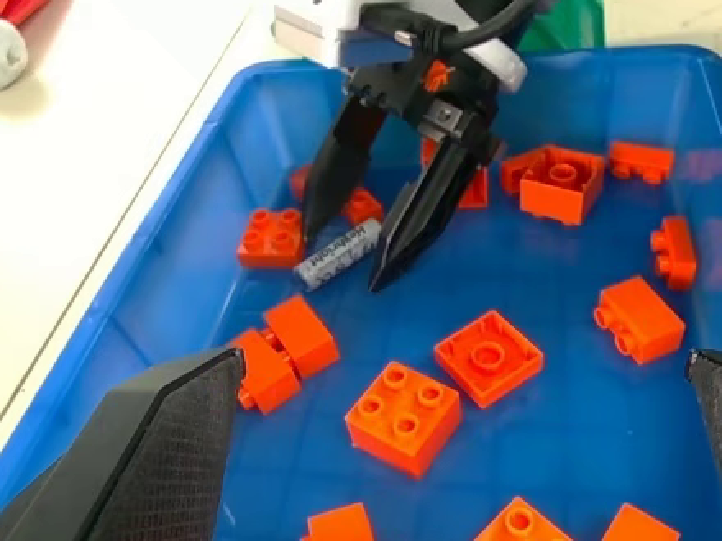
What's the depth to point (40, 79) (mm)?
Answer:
505 millimetres, roughly.
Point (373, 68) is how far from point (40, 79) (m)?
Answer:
roughly 0.347 metres
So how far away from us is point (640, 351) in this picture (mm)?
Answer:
I'd estimate 226 millimetres.
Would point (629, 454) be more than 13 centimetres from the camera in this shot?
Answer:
yes
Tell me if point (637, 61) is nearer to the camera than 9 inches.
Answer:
no
